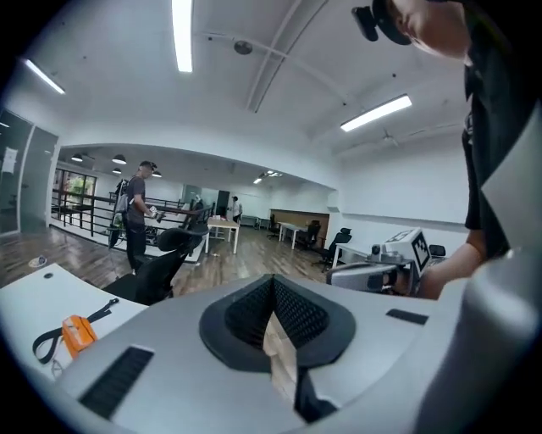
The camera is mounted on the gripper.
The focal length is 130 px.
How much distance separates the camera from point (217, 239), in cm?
434.4
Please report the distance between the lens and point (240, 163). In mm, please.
2592
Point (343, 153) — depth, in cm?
329.2
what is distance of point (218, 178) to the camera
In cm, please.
570.4
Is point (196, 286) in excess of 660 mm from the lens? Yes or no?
Yes
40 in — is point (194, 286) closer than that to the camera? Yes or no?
No
